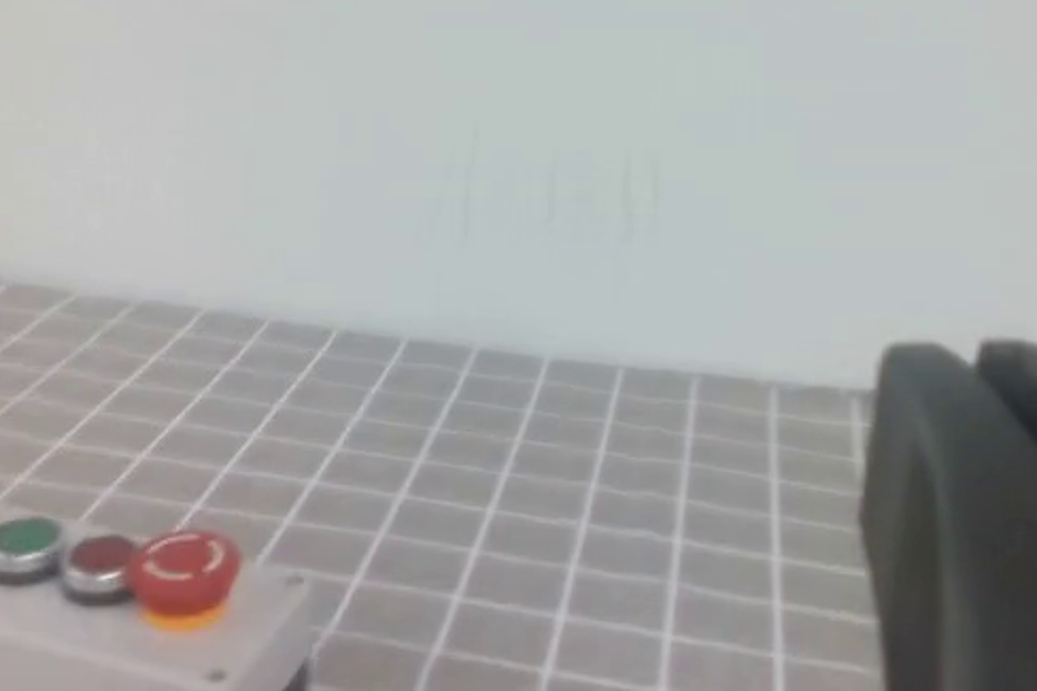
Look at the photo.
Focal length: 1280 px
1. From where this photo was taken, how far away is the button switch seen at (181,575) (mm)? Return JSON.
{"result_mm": 446}
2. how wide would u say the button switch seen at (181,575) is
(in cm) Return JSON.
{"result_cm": 3.6}
